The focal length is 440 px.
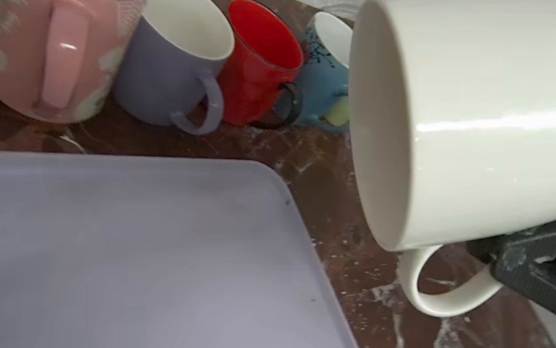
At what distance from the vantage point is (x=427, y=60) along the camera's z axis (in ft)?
0.401

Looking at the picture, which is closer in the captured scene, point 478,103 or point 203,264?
point 478,103

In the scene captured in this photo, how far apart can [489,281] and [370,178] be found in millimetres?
64

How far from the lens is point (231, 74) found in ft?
1.389

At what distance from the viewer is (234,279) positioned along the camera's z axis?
1.175ft

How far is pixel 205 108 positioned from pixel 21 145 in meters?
0.177

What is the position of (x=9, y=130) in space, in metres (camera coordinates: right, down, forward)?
(-0.187, -0.027, 0.330)

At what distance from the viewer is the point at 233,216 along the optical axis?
39.6 centimetres

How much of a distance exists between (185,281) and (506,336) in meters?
0.452

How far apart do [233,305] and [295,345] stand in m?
0.061

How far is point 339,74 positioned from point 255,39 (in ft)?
0.311

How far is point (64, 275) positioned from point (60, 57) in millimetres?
125

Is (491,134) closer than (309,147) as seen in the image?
Yes

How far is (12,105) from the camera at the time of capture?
335 millimetres

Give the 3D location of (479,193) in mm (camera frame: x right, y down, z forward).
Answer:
(62, 6, 129)

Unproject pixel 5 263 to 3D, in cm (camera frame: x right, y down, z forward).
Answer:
(-16.2, 5.1, 27.3)

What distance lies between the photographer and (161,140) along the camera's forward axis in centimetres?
40.4

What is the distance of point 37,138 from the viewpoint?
339 millimetres

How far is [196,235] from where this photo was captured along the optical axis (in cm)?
36.3

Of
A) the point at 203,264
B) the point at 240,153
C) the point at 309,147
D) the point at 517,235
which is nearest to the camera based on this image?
the point at 517,235

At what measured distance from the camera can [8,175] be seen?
30.6cm

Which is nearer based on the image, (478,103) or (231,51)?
(478,103)

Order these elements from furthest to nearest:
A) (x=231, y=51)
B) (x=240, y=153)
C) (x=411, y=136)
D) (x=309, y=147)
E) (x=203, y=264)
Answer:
(x=309, y=147)
(x=240, y=153)
(x=231, y=51)
(x=203, y=264)
(x=411, y=136)
